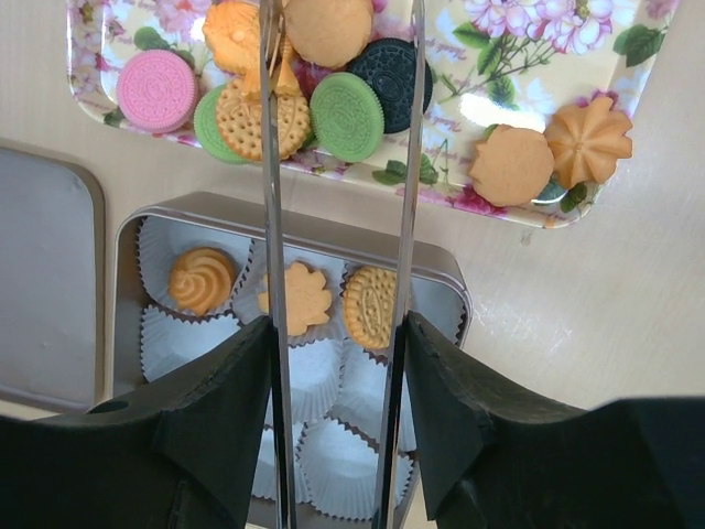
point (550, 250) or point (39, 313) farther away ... point (39, 313)
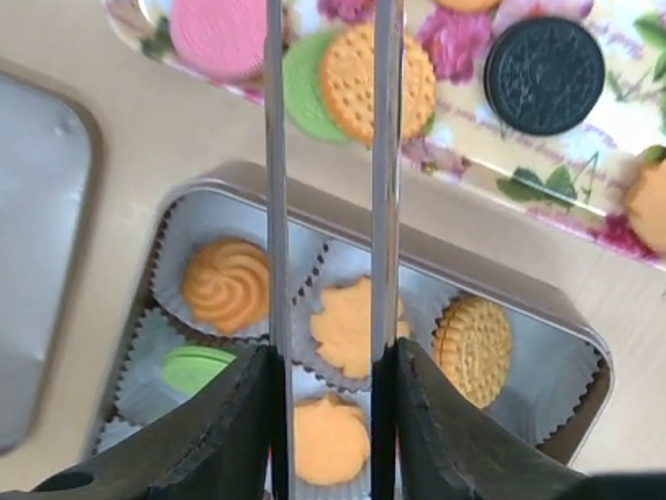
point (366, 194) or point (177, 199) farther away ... point (366, 194)
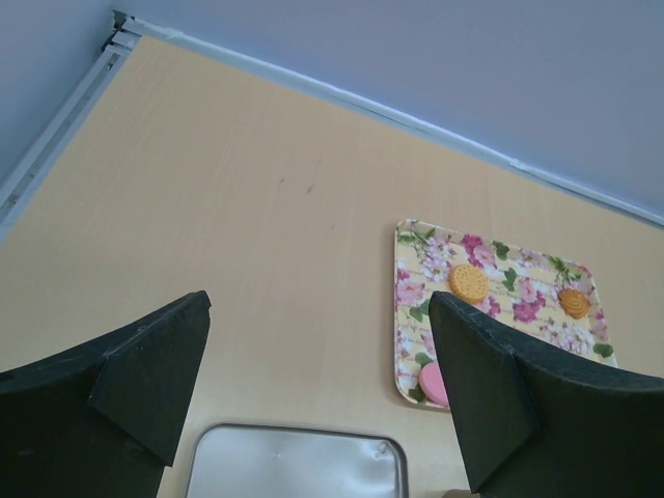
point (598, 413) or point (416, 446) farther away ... point (416, 446)
